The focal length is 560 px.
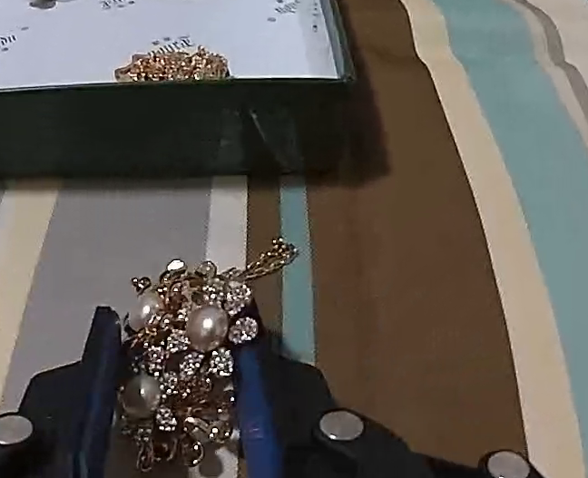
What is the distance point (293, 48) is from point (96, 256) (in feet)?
0.363

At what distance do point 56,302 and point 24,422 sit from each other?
0.215 ft

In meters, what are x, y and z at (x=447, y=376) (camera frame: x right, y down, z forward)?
(0.038, 0.033, 0.127)

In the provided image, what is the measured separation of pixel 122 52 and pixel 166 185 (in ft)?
0.241

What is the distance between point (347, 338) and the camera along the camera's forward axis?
13.2 centimetres

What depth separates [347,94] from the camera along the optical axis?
0.139m

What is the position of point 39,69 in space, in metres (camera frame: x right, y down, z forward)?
(-0.096, -0.065, 0.189)

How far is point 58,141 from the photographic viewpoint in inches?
5.60

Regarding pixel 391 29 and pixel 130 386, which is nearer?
pixel 130 386

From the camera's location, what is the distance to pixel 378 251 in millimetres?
148

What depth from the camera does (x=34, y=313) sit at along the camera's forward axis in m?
0.130

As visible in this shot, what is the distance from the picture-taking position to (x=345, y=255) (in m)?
0.146

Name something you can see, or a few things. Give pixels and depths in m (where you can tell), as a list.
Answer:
- striped cover (551, 200): 0.162 m
- gold chain (175, 65)
- gold pearl brooch (188, 367): 0.110 m

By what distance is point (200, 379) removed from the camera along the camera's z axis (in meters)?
0.109

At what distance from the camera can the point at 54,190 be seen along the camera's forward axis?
0.154 meters

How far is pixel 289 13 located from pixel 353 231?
4.47 inches

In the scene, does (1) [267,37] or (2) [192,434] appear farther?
(1) [267,37]
